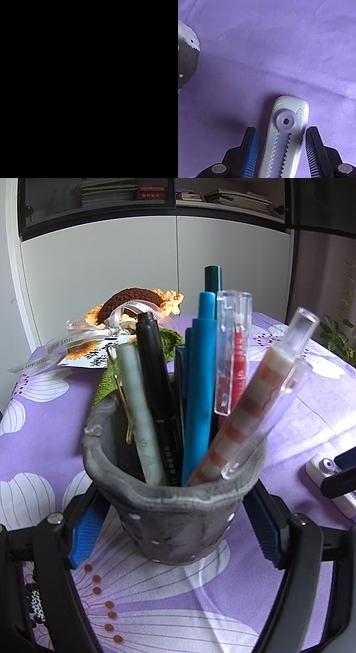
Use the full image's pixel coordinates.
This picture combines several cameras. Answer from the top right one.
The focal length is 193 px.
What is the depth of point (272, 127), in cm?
12.3
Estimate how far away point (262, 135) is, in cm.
13.8
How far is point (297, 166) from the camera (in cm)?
12.8
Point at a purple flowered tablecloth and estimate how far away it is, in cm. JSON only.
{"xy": [316, 10], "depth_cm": 15.4}
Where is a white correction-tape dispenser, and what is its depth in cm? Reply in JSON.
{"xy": [281, 150], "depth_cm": 11.9}
